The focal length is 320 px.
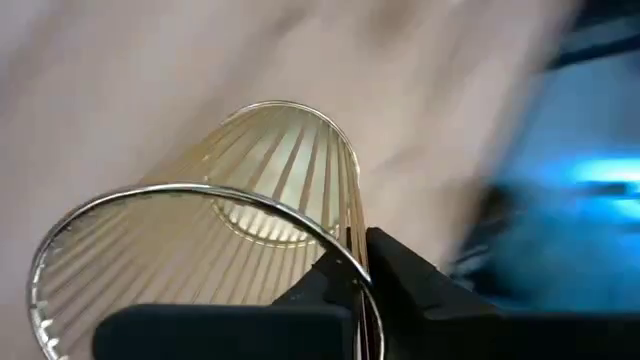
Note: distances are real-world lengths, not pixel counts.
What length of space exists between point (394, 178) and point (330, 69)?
12.6 centimetres

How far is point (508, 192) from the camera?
40.9 cm

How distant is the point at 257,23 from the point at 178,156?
12.4 centimetres

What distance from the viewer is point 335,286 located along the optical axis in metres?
0.064

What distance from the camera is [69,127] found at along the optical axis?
0.216 metres

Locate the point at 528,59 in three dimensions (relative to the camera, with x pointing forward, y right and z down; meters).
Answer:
(0.401, 0.257, -0.155)

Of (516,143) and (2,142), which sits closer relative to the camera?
(2,142)

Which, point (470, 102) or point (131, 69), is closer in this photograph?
point (131, 69)

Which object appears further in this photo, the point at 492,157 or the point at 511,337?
the point at 492,157

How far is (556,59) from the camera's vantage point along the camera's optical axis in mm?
425

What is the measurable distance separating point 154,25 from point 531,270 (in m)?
0.500

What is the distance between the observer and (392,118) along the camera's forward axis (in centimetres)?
32.5

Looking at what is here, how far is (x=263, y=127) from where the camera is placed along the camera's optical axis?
276 millimetres

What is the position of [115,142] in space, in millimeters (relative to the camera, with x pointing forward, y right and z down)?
(228, -147, -29)

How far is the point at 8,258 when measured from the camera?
0.684ft

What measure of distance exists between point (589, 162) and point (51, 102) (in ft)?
2.019

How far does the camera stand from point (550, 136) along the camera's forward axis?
17.18 inches
